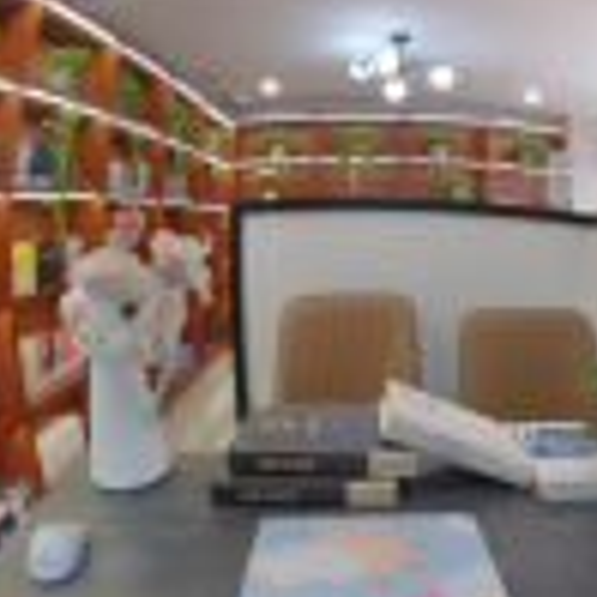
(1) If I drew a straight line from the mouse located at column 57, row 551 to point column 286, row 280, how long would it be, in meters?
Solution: 1.29 meters
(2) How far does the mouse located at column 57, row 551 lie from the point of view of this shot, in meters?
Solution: Around 0.49 meters.
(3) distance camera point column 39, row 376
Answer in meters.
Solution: It's about 2.17 meters away.
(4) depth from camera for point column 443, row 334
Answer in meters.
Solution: It's about 1.66 meters away.
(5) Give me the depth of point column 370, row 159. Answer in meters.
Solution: Depth: 4.82 meters.
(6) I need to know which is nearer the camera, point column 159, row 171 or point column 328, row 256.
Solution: Point column 328, row 256, by the look of it.
